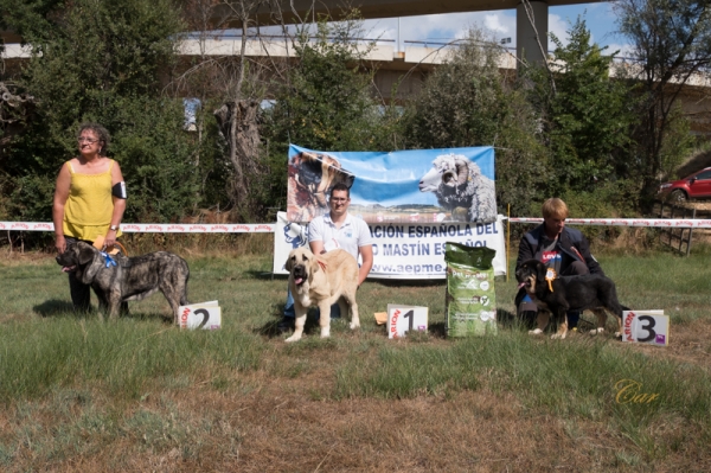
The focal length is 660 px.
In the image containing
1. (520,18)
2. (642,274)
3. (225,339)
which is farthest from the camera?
(520,18)

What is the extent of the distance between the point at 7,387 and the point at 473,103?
523 inches

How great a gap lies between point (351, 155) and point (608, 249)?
703 cm

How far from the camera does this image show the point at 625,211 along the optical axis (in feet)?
57.4

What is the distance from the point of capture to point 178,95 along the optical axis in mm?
19156

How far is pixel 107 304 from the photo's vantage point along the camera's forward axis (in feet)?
22.0

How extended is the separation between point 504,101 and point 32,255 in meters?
11.4

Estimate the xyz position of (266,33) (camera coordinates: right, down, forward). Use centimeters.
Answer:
(-291, -659, 2159)

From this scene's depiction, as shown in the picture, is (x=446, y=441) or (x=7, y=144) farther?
(x=7, y=144)

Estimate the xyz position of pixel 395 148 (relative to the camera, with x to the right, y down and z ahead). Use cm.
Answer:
(99, -218, 1648)

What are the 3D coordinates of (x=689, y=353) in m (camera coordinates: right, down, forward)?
(3.01, 1.06, 5.99)

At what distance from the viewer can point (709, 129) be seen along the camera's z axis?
26.9 metres

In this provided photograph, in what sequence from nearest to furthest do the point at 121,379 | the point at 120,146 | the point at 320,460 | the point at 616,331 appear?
the point at 320,460
the point at 121,379
the point at 616,331
the point at 120,146

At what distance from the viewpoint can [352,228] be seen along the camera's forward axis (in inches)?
284

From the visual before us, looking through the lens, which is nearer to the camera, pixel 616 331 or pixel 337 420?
pixel 337 420

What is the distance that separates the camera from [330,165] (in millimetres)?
11305

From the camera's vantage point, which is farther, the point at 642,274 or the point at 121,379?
the point at 642,274

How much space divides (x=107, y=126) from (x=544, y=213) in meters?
12.3

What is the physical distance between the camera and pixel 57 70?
1533 centimetres

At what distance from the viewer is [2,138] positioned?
15461 mm

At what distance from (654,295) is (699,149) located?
2240cm

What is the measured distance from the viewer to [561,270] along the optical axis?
7.18 m

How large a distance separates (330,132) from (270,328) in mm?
8767
